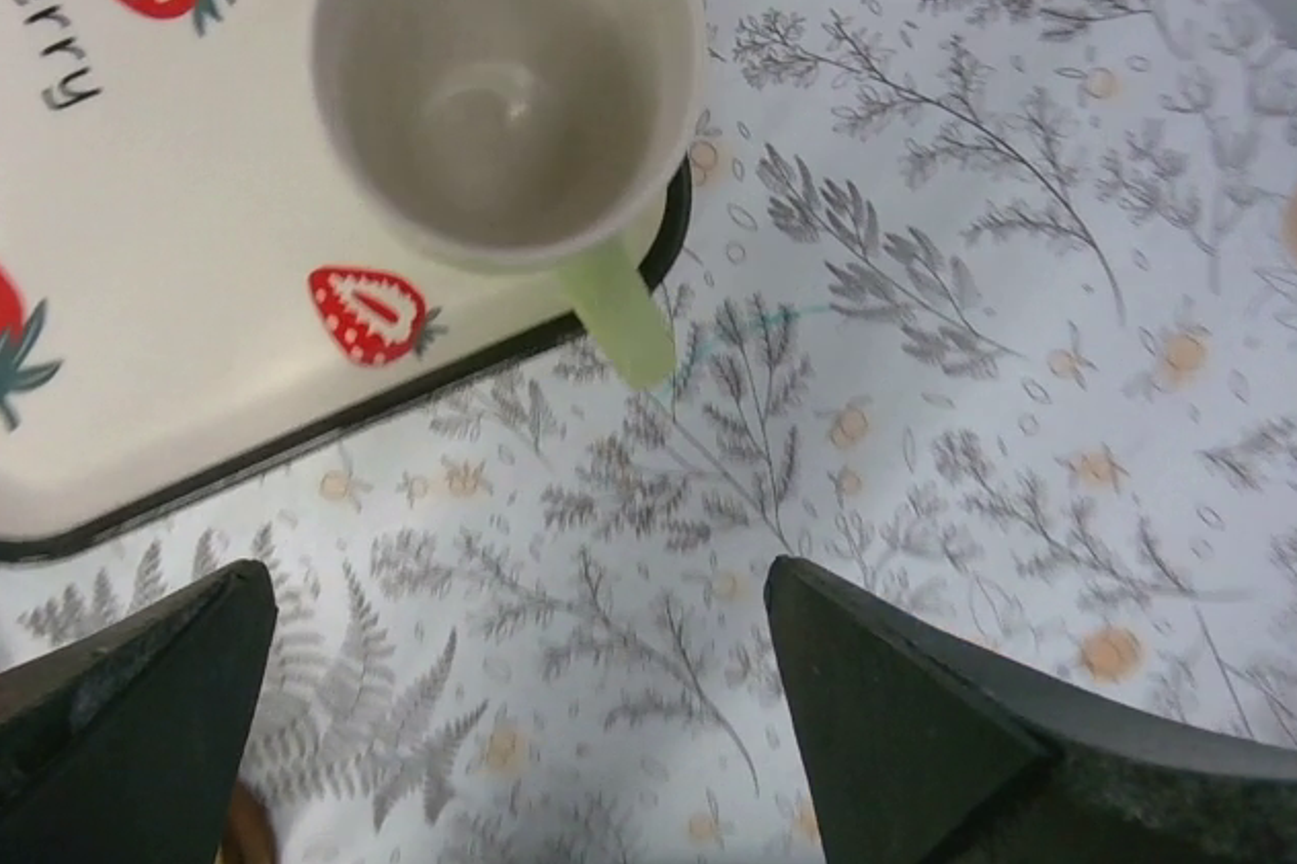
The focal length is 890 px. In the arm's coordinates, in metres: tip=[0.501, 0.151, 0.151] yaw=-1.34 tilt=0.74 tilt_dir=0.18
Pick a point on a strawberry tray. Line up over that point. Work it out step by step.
Strawberry tray: pixel (161, 214)
Spot straight below the gripper: (504, 465)
Offset right in the picture ≈ -0.106 m
Offset up in the picture ≈ 0.079 m
Picture right, in the arm's axes = (cos(yaw), sin(yaw)) = (cos(-1.34), sin(-1.34)) = (0.229, -0.973)
Picture up, in the arm's axes = (-sin(yaw), cos(yaw)) = (0.973, 0.229)
Move = offset right · picture right + offset up · picture up = -0.106 · (0.229, -0.973) + 0.079 · (0.973, 0.229) = (0.053, 0.121) m
Target = tip + move = (0.501, 0.151) + (0.053, 0.121) = (0.554, 0.272) m
Length of the move = √(0.053² + 0.121²) = 0.132 m
Lined up before moving (within 0.02 m)? 0.132 ≥ 0.02, so no
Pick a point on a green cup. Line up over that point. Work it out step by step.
Green cup: pixel (507, 99)
Spot straight below the gripper: (504, 465)
Offset right in the picture ≈ 0.002 m
Offset up in the picture ≈ 0.114 m
Picture right, in the arm's axes = (cos(yaw), sin(yaw)) = (cos(-1.34), sin(-1.34)) = (0.229, -0.973)
Picture up, in the arm's axes = (-sin(yaw), cos(yaw)) = (0.973, 0.229)
Move = offset right · picture right + offset up · picture up = 0.002 · (0.229, -0.973) + 0.114 · (0.973, 0.229) = (0.111, 0.024) m
Target = tip + move = (0.501, 0.151) + (0.111, 0.024) = (0.612, 0.175) m
Length of the move = √(0.111² + 0.024²) = 0.114 m
Lined up before moving (within 0.02 m)? 0.114 ≥ 0.02, so no
